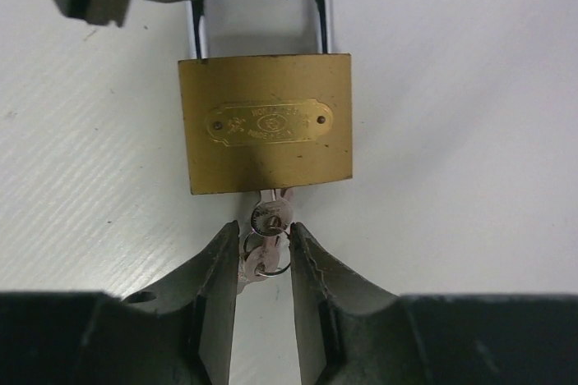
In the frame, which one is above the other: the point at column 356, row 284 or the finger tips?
The finger tips appear above the point at column 356, row 284 in the frame.
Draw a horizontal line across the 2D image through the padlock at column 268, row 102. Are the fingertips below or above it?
The fingertips appear below the padlock at column 268, row 102 in the 2D image.
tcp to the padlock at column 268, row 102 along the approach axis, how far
About 2.6cm, forward only.
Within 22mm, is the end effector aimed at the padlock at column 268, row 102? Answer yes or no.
No
